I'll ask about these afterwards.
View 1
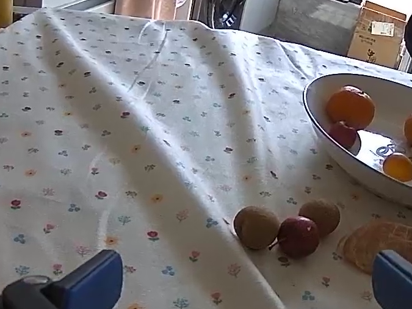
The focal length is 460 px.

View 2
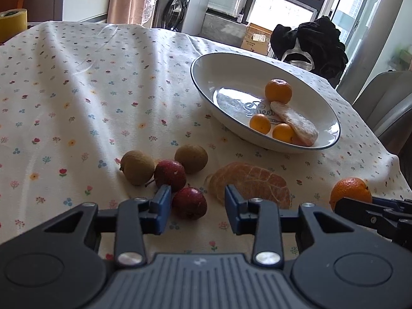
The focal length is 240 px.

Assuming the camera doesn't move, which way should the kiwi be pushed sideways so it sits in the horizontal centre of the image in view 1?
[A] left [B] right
A
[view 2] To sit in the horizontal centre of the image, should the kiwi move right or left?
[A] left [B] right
B
